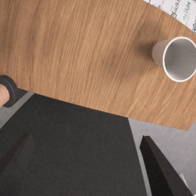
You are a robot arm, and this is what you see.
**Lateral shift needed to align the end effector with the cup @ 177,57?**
right by 17.9 cm

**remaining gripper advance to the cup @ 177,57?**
15.4 cm

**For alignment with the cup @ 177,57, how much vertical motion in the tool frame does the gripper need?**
up by 6.1 cm

